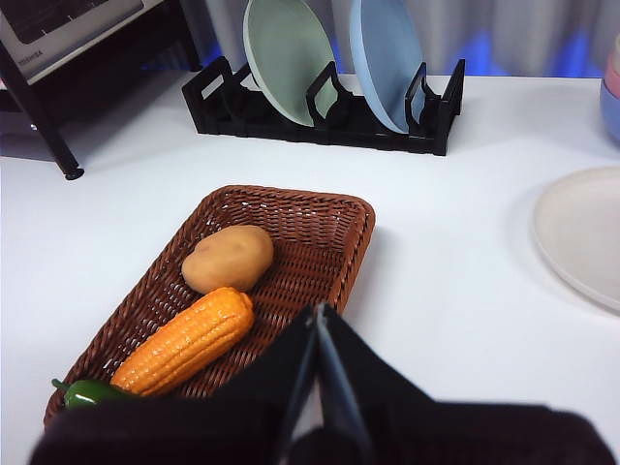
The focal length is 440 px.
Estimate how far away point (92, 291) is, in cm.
49.6
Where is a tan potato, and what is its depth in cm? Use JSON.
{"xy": [230, 258], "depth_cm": 40.1}
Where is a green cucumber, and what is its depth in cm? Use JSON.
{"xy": [90, 392], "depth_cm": 32.5}
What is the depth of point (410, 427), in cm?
5.4
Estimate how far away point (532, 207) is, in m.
0.49
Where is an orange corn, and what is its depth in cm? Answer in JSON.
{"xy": [185, 339], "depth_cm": 35.9}
